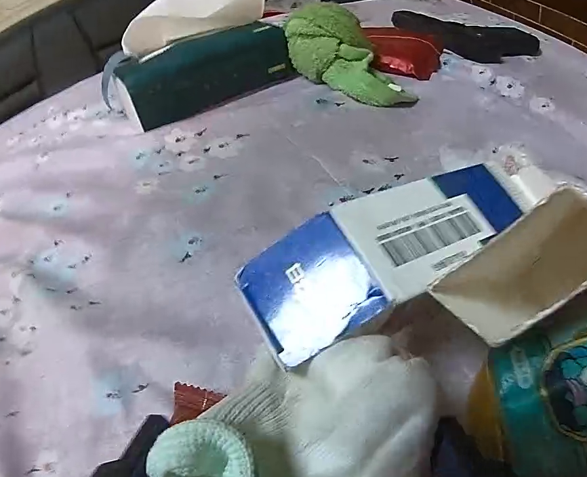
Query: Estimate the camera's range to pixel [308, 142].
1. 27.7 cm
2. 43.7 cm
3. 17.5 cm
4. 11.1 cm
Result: 1
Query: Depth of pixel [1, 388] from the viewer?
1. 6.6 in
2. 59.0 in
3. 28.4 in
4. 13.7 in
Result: 1
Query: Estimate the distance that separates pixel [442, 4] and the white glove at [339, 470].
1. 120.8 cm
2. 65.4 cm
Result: 2
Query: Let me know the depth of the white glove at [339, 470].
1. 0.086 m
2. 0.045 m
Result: 1
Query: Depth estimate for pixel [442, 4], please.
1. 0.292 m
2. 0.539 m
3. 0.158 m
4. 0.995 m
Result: 2
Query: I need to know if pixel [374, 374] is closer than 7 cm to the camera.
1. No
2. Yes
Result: 1
